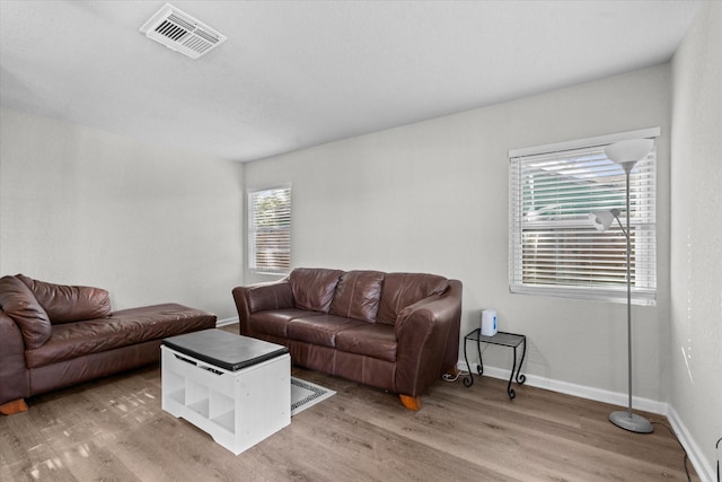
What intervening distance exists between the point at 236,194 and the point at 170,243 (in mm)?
1255

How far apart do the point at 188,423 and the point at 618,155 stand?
330 cm

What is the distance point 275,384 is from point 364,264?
6.78 feet

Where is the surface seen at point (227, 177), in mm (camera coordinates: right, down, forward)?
(-2037, -962, 5242)

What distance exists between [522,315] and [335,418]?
179 cm

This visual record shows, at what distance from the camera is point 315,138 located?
4.23 metres

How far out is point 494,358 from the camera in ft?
10.3

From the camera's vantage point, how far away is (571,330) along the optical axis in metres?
2.77

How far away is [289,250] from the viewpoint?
4879mm

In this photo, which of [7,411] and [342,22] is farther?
[7,411]

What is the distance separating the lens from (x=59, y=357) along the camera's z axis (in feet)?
8.57

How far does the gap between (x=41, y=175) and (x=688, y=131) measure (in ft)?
17.9

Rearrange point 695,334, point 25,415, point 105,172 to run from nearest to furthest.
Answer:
point 695,334
point 25,415
point 105,172

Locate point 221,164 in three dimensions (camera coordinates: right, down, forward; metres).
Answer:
(-2.09, -1.15, 5.17)

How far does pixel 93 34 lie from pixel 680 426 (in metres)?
4.37

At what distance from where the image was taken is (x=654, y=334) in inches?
97.9

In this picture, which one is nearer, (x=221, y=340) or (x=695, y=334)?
(x=695, y=334)

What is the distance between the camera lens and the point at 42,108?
3311 millimetres

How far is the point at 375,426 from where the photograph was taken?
7.41 ft

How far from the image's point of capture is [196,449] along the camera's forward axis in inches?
78.5

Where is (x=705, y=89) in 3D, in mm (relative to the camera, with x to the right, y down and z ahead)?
(1838, -806, 1835)

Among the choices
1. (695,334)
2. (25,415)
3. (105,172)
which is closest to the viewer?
(695,334)

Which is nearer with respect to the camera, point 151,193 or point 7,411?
point 7,411
